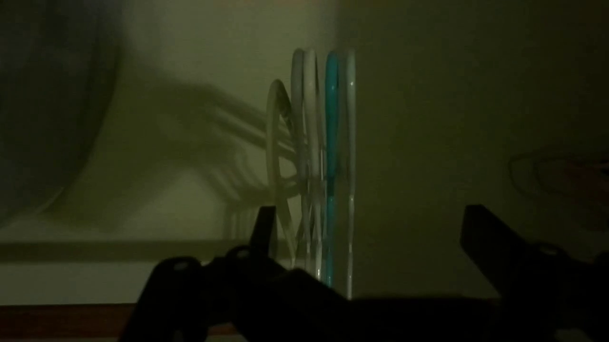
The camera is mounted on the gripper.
Which one is closer to the lens, the spot at pixel (396, 54) or the spot at pixel (22, 48), in this image?
the spot at pixel (22, 48)
Need depth of the spot at pixel (499, 201) from the camera.
63.7 centimeters
Estimate the distance from the camera to the spot at pixel (288, 205).
61.1 centimeters
The spot at pixel (107, 273) closer than 120 centimeters to the lens?
yes
